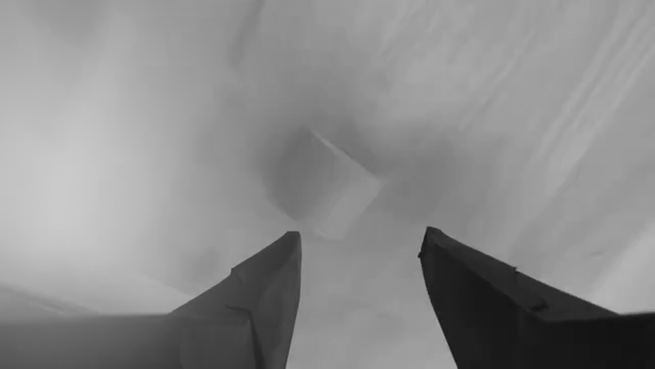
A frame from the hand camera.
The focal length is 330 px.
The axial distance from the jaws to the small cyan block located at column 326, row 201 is 1.6 cm.
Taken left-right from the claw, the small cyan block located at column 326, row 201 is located 1.2 cm left.
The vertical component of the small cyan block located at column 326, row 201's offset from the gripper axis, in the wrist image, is 0.8 cm up.
